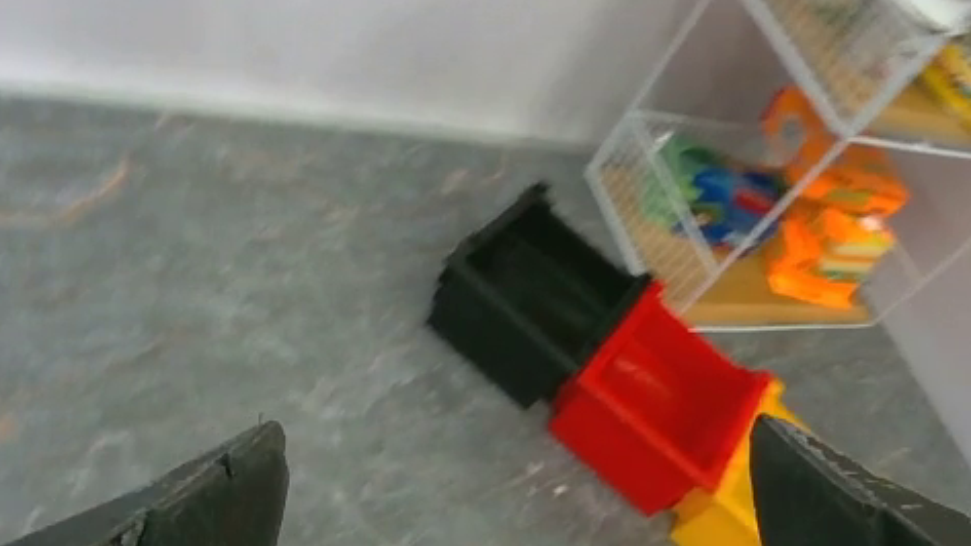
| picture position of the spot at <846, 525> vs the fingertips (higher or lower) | lower |
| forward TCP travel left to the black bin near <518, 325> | 27.9 centimetres |
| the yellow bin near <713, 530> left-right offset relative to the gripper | right: 13.3 centimetres |
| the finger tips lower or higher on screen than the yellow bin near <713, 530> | higher |
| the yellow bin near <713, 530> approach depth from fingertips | 17.9 centimetres |
